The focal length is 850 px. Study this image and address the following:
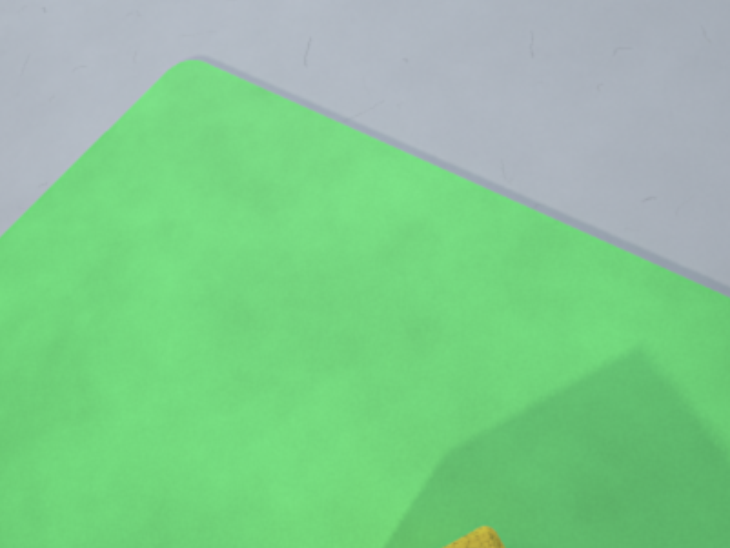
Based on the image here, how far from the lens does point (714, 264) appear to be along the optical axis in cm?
27.3

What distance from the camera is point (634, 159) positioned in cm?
30.3

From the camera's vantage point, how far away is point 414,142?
334 mm

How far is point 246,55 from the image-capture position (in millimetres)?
389

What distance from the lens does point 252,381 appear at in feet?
0.962

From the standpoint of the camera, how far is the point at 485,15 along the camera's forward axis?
361 millimetres

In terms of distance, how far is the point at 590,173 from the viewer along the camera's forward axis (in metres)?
0.304

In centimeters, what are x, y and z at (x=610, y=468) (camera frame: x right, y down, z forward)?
(7.1, 5.6, 24.6)

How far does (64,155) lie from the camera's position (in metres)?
0.385

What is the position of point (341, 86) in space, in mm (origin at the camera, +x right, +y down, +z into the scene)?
(-10, -80, 361)

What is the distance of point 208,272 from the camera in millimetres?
324
